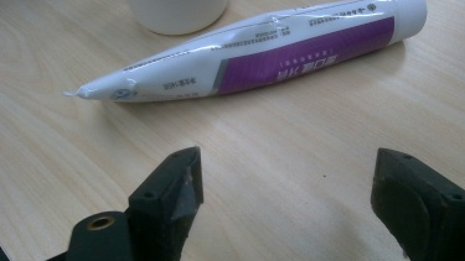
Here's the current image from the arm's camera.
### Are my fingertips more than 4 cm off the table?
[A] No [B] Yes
[A] No

